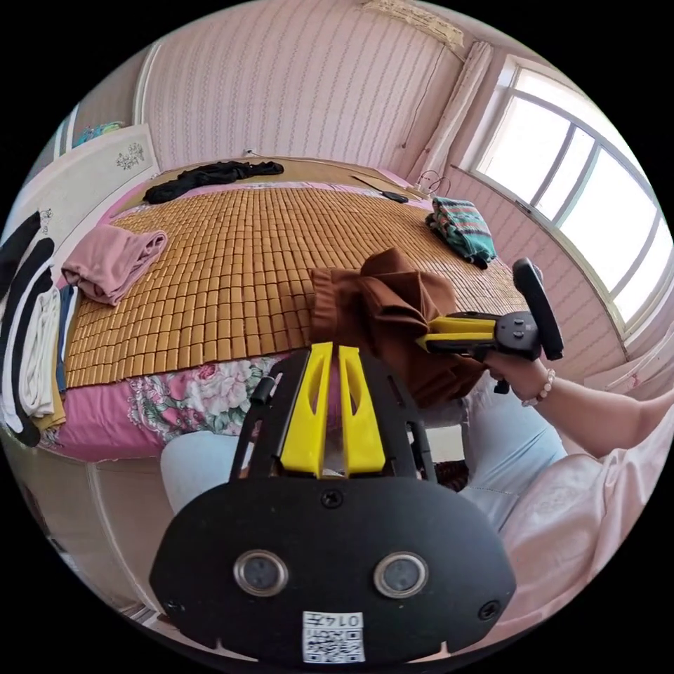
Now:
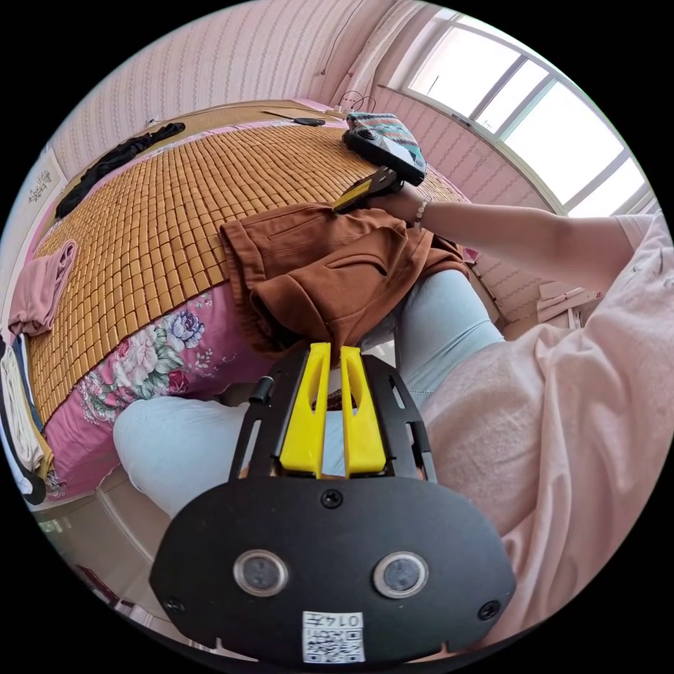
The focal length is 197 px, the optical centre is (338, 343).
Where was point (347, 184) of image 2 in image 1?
[434, 271]
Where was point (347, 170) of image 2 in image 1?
[433, 256]
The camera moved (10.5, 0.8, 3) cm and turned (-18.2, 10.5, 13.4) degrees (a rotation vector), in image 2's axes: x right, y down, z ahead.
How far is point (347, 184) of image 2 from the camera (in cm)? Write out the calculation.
Same point in image 1: (434, 271)
Lens distortion: too large to triangulate
Depth ≈ 46.8 cm
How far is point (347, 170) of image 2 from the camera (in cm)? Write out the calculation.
Same point in image 1: (433, 256)
Lens distortion: too large to triangulate
Depth ≈ 50.1 cm
